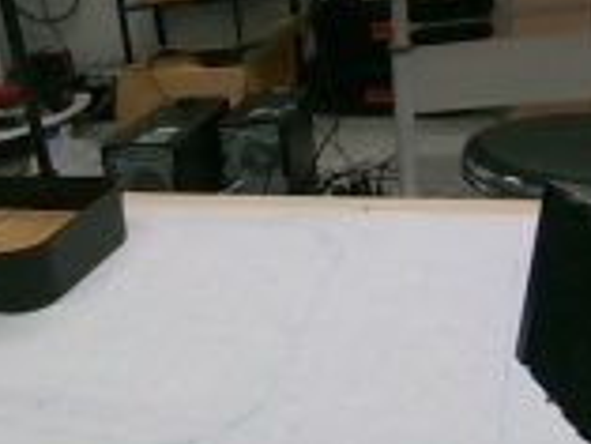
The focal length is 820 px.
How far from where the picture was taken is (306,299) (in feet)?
1.12

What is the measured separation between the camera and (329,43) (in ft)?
9.62

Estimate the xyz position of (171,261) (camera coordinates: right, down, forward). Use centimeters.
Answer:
(-5.9, 1.9, 38.4)

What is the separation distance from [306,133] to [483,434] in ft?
5.77

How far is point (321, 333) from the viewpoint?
0.31 m

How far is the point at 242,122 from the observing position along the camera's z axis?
183.4cm

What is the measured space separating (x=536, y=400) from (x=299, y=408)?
0.230 ft

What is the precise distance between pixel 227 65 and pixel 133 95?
0.34m

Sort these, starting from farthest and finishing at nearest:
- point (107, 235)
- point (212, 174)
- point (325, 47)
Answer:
point (325, 47) > point (212, 174) > point (107, 235)

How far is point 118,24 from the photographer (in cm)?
335.8

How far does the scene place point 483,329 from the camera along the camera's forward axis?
1.016ft

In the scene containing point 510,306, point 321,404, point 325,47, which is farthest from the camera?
point 325,47

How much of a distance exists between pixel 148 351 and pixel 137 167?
139.6 cm

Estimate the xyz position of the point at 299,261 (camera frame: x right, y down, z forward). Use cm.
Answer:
(0.0, 1.7, 37.3)

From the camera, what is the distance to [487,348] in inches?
11.76

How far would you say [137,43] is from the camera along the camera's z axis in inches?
138.46

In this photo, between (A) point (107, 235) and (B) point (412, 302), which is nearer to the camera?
(B) point (412, 302)

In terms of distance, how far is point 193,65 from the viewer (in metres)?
2.88

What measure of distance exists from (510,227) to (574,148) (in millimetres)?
836

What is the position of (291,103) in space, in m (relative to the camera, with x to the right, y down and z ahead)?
(-0.016, -0.275, 1.929)

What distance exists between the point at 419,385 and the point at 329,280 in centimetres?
8.5

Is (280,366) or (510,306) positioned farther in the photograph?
(510,306)
